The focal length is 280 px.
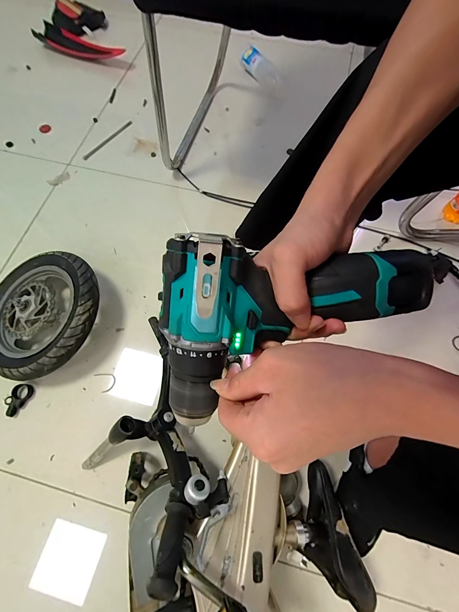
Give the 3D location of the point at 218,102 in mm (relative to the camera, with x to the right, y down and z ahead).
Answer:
(-37, -717, 998)

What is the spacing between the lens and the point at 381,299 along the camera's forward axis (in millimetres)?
211

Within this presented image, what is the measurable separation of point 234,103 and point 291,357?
1.119 m

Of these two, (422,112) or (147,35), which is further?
(147,35)

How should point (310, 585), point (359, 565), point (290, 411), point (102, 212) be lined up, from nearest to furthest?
point (290, 411) → point (359, 565) → point (310, 585) → point (102, 212)

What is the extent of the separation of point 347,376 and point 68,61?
1405 millimetres

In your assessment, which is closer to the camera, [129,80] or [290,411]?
[290,411]

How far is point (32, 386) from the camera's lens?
2.043 ft

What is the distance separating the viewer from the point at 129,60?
1049 millimetres

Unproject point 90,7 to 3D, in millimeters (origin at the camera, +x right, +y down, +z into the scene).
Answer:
(-533, -1146, 1084)

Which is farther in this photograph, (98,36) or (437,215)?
(98,36)

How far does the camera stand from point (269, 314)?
213 mm

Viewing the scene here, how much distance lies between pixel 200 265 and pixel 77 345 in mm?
501

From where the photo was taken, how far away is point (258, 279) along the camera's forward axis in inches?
8.09

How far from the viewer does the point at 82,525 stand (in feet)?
1.737

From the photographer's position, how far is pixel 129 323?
68.5cm

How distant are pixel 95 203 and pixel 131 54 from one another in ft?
2.259

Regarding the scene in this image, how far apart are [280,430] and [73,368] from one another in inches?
24.72

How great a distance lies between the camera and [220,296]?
195 mm

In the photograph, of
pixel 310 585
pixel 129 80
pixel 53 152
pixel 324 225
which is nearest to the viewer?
pixel 324 225

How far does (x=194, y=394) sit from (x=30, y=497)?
58.5 centimetres

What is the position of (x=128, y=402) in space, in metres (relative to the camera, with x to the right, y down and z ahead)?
(-0.220, 0.209, 0.613)

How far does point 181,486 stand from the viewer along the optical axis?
42.5 centimetres
